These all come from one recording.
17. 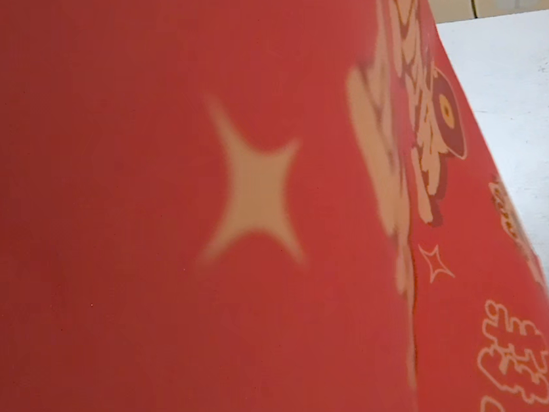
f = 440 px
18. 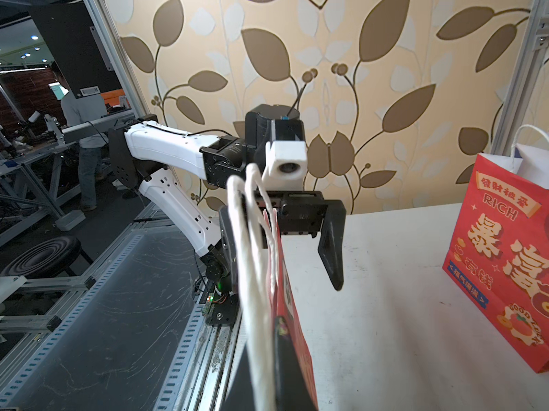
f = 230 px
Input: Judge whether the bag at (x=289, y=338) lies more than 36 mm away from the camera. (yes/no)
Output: Yes.
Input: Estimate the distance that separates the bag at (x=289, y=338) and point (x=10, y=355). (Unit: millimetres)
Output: 896
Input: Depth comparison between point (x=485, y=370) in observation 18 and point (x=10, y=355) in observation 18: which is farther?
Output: point (x=10, y=355) in observation 18
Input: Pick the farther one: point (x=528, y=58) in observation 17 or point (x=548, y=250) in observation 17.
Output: point (x=528, y=58) in observation 17
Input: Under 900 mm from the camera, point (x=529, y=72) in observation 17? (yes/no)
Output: Yes.
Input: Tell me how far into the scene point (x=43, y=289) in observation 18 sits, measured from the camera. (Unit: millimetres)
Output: 737
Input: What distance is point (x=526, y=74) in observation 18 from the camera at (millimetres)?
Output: 555
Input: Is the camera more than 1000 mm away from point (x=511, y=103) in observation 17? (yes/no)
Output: No.
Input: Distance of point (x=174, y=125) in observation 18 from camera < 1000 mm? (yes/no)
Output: Yes.
